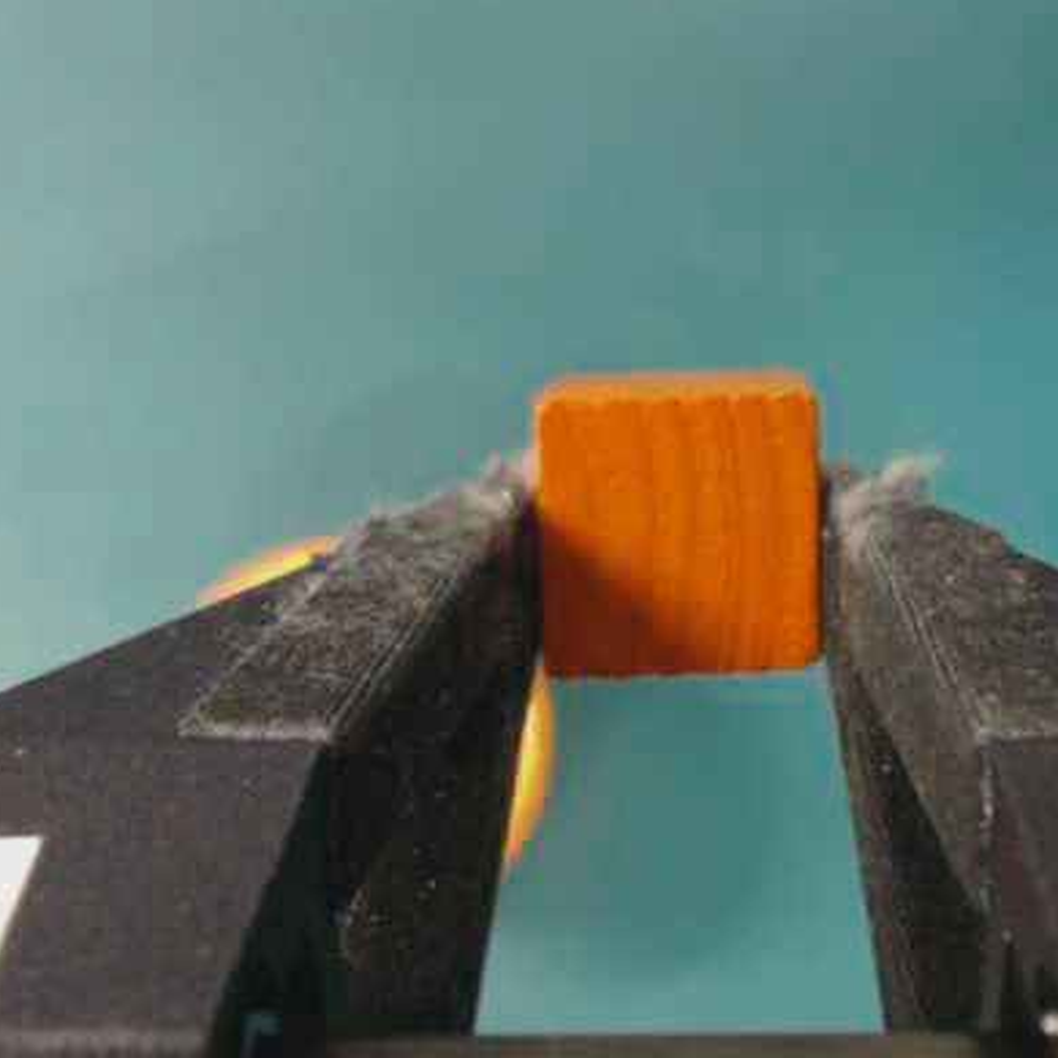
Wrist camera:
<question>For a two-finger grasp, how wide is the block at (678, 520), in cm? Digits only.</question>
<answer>2.2</answer>
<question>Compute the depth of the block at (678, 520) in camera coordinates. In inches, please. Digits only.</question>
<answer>5.6</answer>
